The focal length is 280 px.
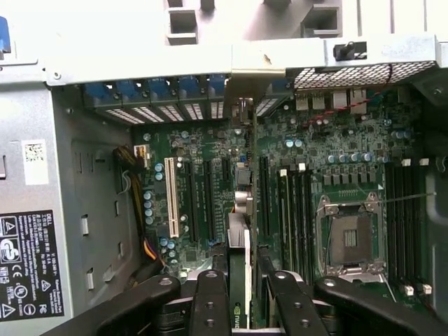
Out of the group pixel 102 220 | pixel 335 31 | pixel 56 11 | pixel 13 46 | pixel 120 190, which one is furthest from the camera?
pixel 56 11

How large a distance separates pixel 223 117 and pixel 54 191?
179 mm

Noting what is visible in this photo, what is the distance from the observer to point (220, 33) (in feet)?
1.038

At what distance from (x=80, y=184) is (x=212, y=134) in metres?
0.155

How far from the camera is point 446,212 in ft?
0.965

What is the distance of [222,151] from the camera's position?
30.7cm

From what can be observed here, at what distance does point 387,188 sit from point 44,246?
0.329m

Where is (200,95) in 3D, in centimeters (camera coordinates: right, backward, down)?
(-1.6, -19.6, -5.4)

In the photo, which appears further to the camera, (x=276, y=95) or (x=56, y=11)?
(x=56, y=11)

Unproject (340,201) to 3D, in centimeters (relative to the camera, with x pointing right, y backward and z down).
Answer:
(13.2, -31.2, 3.4)

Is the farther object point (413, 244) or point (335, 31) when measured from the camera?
point (413, 244)

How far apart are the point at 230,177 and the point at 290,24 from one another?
0.193m

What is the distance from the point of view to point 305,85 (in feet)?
0.847

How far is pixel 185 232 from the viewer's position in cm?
30.8

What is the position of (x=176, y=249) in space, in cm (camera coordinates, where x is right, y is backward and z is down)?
(-5.2, -30.8, 8.7)

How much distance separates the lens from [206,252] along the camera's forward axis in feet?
1.019

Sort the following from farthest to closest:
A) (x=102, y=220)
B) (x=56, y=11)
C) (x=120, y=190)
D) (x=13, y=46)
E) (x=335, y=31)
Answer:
(x=56, y=11)
(x=335, y=31)
(x=120, y=190)
(x=102, y=220)
(x=13, y=46)

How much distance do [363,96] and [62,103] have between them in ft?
0.881

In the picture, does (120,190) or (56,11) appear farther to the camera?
(56,11)

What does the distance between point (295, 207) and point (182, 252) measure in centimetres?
13.6

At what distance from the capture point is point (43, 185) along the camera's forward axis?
0.525 ft

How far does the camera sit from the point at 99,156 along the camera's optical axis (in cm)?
21.8

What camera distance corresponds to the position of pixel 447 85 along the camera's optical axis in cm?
23.1
